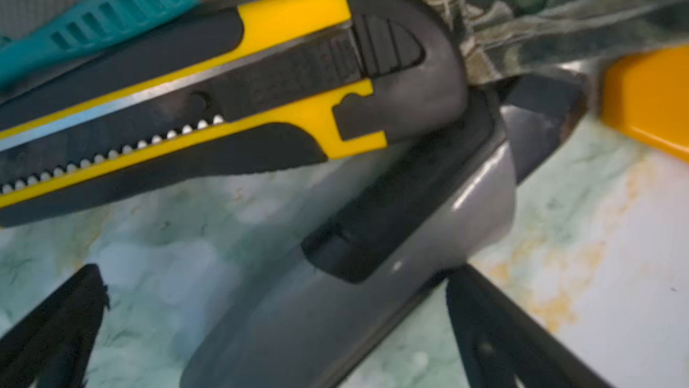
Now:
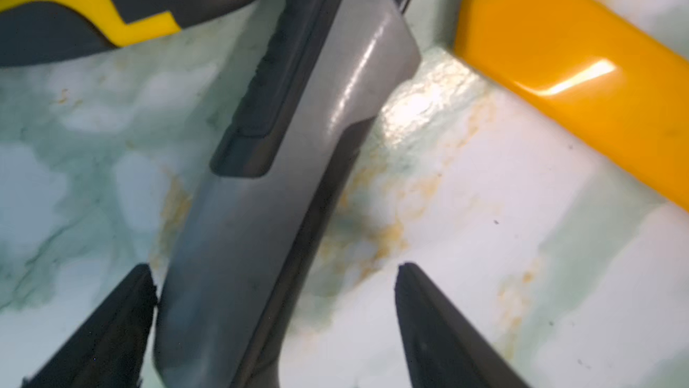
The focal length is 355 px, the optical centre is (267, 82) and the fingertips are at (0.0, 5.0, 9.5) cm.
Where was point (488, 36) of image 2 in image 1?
[642, 107]
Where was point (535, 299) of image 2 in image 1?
out of view
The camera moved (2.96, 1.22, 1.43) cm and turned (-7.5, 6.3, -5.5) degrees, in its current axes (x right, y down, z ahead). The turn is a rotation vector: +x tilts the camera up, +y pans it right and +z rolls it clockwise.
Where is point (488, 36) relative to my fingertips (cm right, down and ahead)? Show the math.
In image 1: (642, 107)
Lens distortion: small
With the camera's turn undone = (642, 107) rotated by (7.5, -6.3, 5.5) degrees = (564, 91)
Shift in x = 564 - 488 = 76 px
Pixels from centre = 564 - 267 = 297 px
Depth = (focal length * move right - pixels from centre * move ahead) / shift = (355 * 2.96 - 297 * 1.43) / 76 = (1050.8 - 424.71) / 76 = 626.09 / 76 = 8.2 cm
Right of the camera = (x - centre x) * depth / focal length = (488 - 267) * 8.2 / 355 = 5.1 cm
Down from the camera = (y - centre y) * depth / focal length = (36 - 82) * 8.2 / 355 = -1.1 cm
From the fingertips = (right, down, depth) - fingertips = (5.1, -1.1, 8.2) - (0.0, 5.0, 9.5) = (5.1, -6.1, -1.3) cm
Would closing now pinch that exact spot? no
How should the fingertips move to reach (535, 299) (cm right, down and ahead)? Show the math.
In image 1: out of view, so can't triangulate
Estimated depth: about 11.0 cm
Right of the camera: about 8.3 cm
Down from the camera: about 6.3 cm
From the fingertips = (right, down, depth) - fingertips = (8.3, 6.3, 11.0) - (0.0, 5.0, 9.5) = (8.3, 1.3, 1.5) cm
Would closing now pinch that exact spot? no
